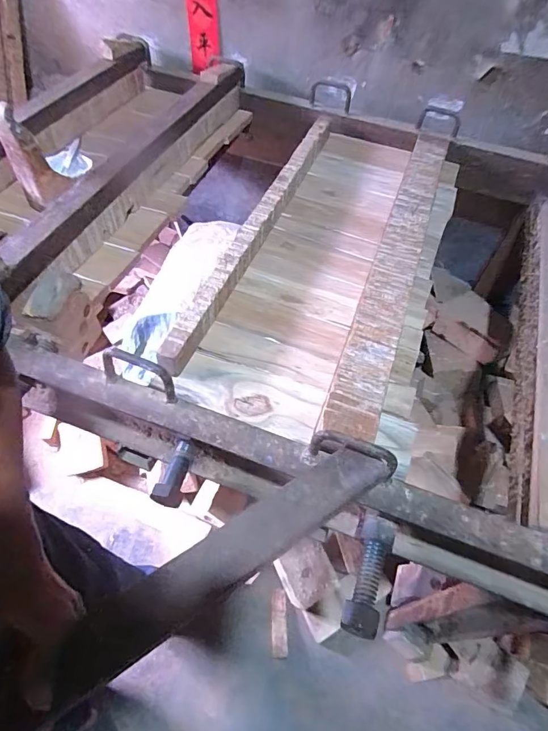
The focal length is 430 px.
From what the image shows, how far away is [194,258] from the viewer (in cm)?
163.0

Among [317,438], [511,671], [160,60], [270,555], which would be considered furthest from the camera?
[160,60]

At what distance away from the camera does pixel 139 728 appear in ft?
3.294

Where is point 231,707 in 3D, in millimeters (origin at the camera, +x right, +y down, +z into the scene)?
(-103, 821, 1039)

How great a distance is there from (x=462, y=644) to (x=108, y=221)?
1281 mm

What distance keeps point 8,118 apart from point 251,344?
2.084 feet

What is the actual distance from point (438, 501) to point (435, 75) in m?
1.218

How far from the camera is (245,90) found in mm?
1357

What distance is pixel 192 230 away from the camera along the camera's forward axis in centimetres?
169.2

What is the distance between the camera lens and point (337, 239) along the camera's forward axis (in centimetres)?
99.2

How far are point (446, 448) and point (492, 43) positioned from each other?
108.5 centimetres

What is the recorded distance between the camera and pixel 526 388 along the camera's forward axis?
842 millimetres

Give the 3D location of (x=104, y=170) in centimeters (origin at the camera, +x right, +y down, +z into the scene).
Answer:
(-35.1, -40.2, 89.4)

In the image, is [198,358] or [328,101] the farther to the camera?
[328,101]

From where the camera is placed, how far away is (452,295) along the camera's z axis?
149.3 centimetres

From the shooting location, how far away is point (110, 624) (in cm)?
41.6

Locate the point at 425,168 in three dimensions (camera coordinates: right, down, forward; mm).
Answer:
(386, -500, 1101)

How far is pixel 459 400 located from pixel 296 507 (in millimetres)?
1108

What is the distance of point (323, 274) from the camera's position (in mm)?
909

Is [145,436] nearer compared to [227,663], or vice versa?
[145,436]

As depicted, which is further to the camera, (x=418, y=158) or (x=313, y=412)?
(x=418, y=158)

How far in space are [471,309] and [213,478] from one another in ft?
3.760

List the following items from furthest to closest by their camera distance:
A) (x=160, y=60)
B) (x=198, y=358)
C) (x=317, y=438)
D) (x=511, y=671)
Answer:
(x=160, y=60) > (x=511, y=671) > (x=198, y=358) > (x=317, y=438)
